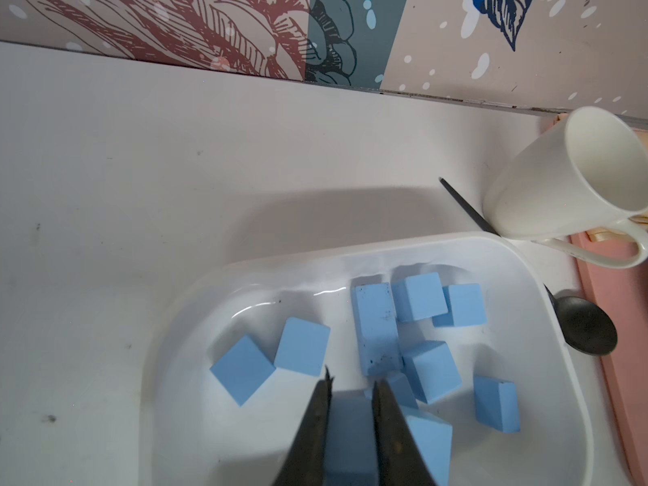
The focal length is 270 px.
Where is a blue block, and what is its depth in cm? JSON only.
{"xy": [243, 368], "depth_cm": 17.7}
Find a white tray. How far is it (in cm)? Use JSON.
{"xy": [207, 441], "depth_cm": 17.2}
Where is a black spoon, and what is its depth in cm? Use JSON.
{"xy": [588, 328], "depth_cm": 25.0}
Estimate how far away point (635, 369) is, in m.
0.27
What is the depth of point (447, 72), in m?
0.32
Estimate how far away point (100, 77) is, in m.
0.23
